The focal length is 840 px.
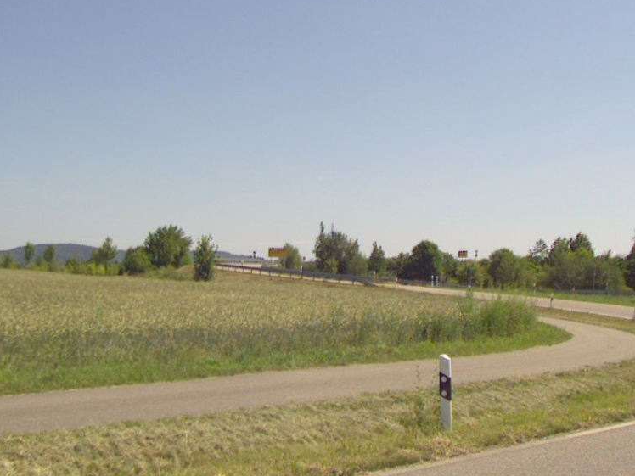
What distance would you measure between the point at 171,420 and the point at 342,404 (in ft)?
8.95

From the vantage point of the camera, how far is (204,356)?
16.3 m

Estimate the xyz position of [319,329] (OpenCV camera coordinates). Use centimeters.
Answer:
(3, 209, 1989)

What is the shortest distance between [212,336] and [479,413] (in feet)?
20.3

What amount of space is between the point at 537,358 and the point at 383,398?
935 cm

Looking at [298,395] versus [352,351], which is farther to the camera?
[352,351]

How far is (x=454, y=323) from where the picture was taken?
23636mm

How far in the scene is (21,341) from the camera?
48.6ft

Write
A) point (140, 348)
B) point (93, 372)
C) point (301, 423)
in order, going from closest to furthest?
point (301, 423), point (93, 372), point (140, 348)

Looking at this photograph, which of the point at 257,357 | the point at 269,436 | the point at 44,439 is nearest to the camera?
the point at 44,439

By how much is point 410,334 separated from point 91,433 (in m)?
13.9

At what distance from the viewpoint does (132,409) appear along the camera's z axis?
35.5 feet

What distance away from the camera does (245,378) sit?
1432cm

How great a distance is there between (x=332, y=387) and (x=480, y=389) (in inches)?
95.9

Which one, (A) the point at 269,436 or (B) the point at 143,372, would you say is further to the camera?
(B) the point at 143,372

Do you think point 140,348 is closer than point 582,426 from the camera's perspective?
No

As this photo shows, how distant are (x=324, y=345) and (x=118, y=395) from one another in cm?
813

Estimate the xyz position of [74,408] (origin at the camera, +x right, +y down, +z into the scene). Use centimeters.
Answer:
(-319, 214, 1079)

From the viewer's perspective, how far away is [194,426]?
31.3 ft

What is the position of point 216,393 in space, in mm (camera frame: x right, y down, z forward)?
(-1526, 2229, 12453)

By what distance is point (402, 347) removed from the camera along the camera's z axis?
20.4m

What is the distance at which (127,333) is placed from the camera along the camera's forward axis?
53.8 feet

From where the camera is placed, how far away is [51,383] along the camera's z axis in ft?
40.9
